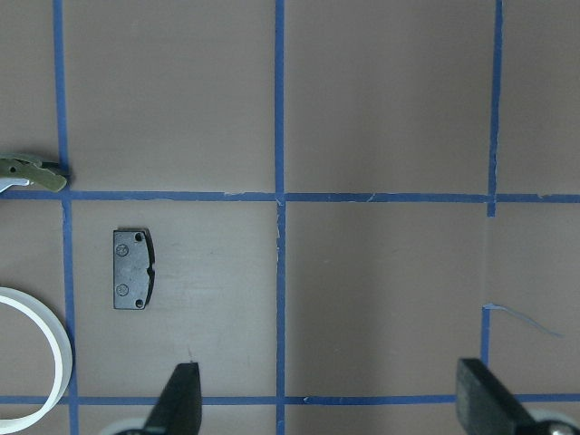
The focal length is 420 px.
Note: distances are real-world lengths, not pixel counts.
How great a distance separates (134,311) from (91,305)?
0.163 feet

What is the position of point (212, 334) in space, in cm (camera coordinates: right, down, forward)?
(-9.2, 13.4, 48.7)

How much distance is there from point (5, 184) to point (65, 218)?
0.227ft

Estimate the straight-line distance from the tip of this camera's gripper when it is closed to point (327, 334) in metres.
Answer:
0.340

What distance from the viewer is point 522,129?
477 mm

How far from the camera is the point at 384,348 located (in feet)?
1.619

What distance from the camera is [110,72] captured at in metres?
0.460

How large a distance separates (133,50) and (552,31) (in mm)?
466

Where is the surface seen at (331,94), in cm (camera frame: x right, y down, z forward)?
(4.3, -13.9, 46.8)

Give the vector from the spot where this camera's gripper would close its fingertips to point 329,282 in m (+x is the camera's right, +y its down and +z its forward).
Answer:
(0.030, 0.015, 0.325)

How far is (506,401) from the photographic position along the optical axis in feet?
0.379

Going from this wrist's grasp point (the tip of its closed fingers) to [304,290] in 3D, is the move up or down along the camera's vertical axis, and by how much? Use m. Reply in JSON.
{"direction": "down", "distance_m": 0.025}

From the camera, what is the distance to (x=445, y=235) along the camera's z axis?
19.07 inches

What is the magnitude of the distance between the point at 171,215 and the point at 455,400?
398 millimetres

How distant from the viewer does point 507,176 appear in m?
0.481

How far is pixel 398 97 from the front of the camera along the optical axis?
1.543ft

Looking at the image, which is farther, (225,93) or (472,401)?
(225,93)

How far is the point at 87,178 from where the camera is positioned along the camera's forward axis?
0.469 meters

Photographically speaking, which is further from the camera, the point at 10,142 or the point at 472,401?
the point at 10,142

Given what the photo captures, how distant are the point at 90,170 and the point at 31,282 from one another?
0.475ft

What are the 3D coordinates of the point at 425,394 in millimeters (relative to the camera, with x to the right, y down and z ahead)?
(158, 209, 499)

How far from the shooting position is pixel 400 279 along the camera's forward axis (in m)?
0.487

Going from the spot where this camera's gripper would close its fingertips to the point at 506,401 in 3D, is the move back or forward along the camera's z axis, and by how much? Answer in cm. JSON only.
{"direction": "back", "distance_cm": 4.5}

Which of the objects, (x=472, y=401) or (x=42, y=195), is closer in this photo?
(x=472, y=401)

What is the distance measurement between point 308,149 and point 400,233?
14.2cm
